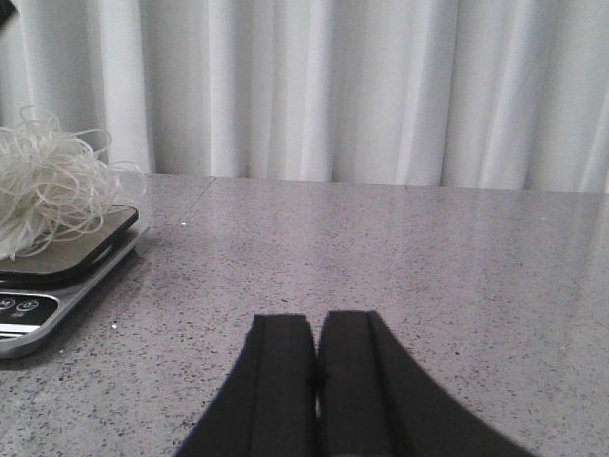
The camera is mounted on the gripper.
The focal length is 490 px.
whats closer to the camera pixel (270, 395) or the scale near (41, 288) pixel (270, 395)
whats closer to the camera pixel (520, 232) or pixel (162, 308) pixel (162, 308)
whats closer to the camera pixel (288, 261) or the vermicelli near (41, 194) vermicelli near (41, 194)
whats closer to the camera pixel (86, 378) or pixel (398, 343) pixel (398, 343)
How far apart are the scale near (41, 288) and the vermicelli near (41, 194) in real space, point to point in centimetres? 6.8
